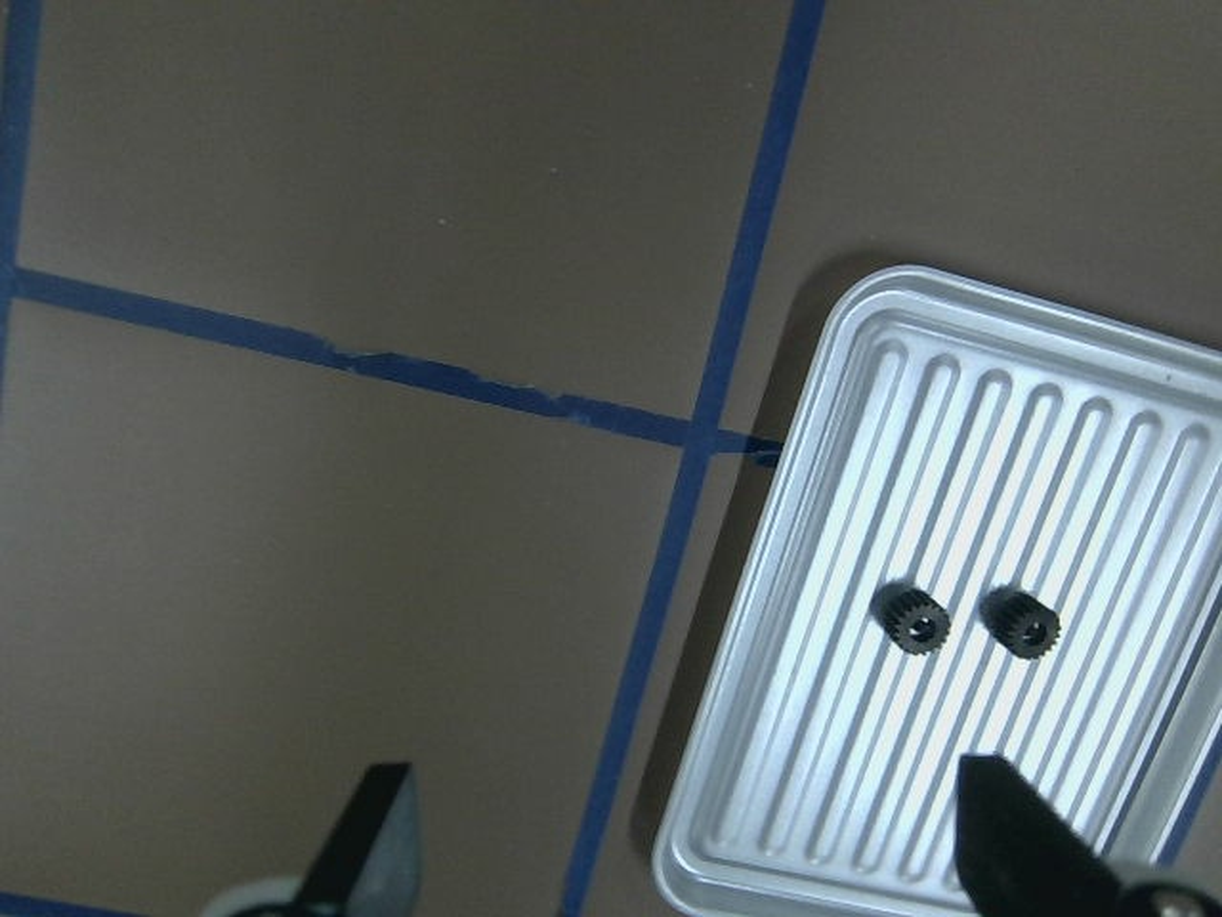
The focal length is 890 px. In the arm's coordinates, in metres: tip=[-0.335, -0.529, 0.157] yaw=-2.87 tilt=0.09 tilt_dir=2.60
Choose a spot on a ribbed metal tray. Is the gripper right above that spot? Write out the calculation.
Ribbed metal tray: pixel (990, 438)
Where the gripper would land: (621, 541)
Gap right in the image ≈ 0.134 m
Gap up in the image ≈ 0.033 m
Image right, in the arm's axes = (cos(yaw), sin(yaw)) = (cos(-2.87), sin(-2.87)) = (-0.963, -0.268)
Image up, in the arm's axes = (-sin(yaw), cos(yaw)) = (0.268, -0.963)
Move = gap right · image right + gap up · image up = 0.134 · (-0.963, -0.268) + 0.033 · (0.268, -0.963) = (-0.120, -0.068) m
Target = tip + move = (-0.335, -0.529) + (-0.120, -0.068) = (-0.455, -0.597) m
Distance to move = √((-0.120)² + (-0.068)²) = 0.138 m
Lined up (within 0.02 m)? 0.138 ≥ 0.02, so no
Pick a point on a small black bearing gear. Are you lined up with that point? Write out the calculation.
Small black bearing gear: pixel (909, 616)
Where the gripper would land: (621, 541)
Gap right in the image ≈ 0.103 m
Gap up in the image ≈ -0.029 m
Image right, in the arm's axes = (cos(yaw), sin(yaw)) = (cos(-2.87), sin(-2.87)) = (-0.963, -0.268)
Image up, in the arm's axes = (-sin(yaw), cos(yaw)) = (0.268, -0.963)
Move = gap right · image right + gap up · image up = 0.103 · (-0.963, -0.268) + (-0.029) · (0.268, -0.963) = (-0.107, 0.000) m
Target = tip + move = (-0.335, -0.529) + (-0.107, 0.000) = (-0.442, -0.529) m
Distance to move = √((-0.107)² + 0.000²) = 0.107 m
Lined up (within 0.02 m)? 0.107 ≥ 0.02, so no
